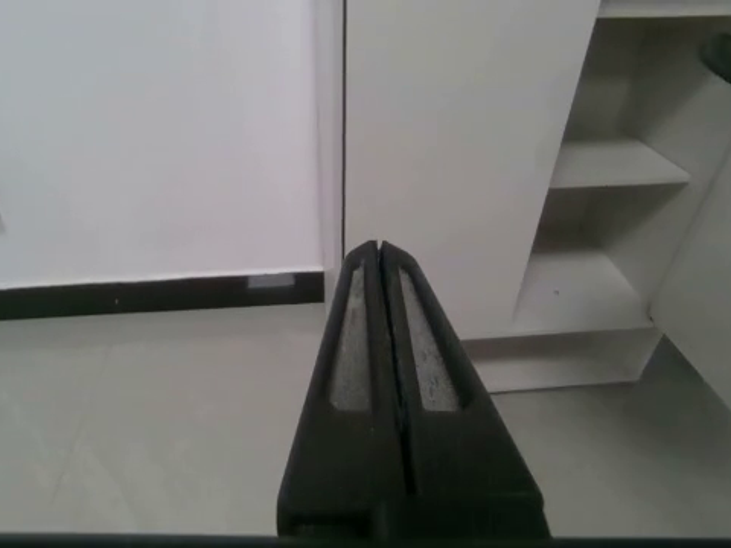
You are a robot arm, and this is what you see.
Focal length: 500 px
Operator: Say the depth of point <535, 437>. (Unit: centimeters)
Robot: Looks like 65.8 cm.
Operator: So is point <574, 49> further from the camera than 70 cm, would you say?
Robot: no
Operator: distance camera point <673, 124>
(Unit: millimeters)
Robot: The depth is 599 mm.
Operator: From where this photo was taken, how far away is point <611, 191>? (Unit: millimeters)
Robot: It's roughly 716 mm from the lens.
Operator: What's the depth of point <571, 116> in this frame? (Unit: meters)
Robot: Maybe 0.697 m.
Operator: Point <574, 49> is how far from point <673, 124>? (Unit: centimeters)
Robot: Estimated: 25.0 cm.
